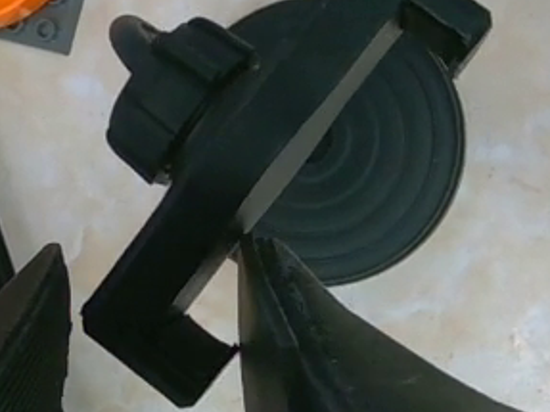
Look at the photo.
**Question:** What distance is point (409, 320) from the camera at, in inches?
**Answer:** 13 in.

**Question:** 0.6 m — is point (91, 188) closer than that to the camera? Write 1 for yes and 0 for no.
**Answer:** 1

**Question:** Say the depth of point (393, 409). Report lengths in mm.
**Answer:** 79 mm.

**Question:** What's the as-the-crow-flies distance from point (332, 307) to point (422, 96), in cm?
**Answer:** 22 cm.

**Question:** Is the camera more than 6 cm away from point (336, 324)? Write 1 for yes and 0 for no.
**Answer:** 1

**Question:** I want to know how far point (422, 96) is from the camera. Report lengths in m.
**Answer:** 0.32 m.

